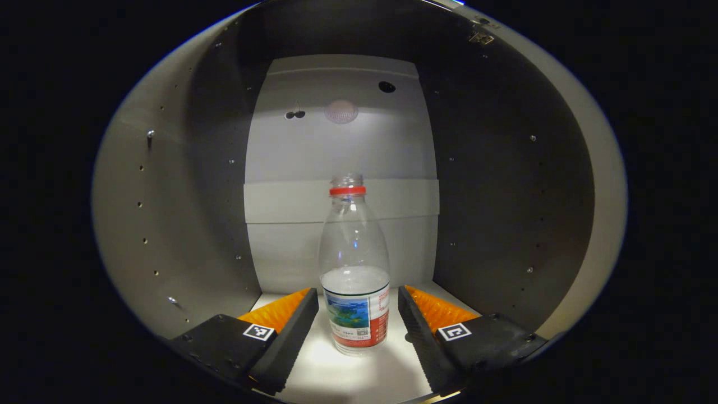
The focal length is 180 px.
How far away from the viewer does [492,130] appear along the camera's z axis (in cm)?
15.7

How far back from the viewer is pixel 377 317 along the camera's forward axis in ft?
0.437

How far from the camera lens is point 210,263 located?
153 millimetres

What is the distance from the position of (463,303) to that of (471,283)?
0.052 metres

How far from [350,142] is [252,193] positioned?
0.196 metres

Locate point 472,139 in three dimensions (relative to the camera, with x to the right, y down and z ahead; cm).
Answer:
(16.2, -10.4, 20.1)

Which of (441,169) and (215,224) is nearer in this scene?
(215,224)

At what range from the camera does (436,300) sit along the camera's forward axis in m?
0.107

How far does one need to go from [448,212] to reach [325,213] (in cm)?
20.6

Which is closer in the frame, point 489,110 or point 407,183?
point 489,110

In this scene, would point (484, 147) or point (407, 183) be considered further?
point (407, 183)

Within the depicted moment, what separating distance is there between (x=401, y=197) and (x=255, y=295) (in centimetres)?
33.6

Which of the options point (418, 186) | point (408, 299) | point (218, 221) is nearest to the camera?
point (408, 299)

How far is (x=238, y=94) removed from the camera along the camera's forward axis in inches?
7.66

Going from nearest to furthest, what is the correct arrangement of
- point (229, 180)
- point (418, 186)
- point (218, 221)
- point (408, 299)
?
point (408, 299)
point (218, 221)
point (229, 180)
point (418, 186)

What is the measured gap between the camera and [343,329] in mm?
134

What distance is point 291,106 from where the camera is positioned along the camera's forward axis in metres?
0.278

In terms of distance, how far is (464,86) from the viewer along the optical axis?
0.178 metres

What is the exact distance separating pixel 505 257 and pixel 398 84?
1.315 ft

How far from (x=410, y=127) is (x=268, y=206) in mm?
301

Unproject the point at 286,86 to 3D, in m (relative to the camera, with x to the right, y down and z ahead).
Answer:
(-0.145, -0.276, 0.274)

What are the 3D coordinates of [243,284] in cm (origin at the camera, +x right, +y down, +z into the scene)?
(-18.5, 14.8, 22.3)

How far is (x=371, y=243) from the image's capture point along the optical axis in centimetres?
13.9
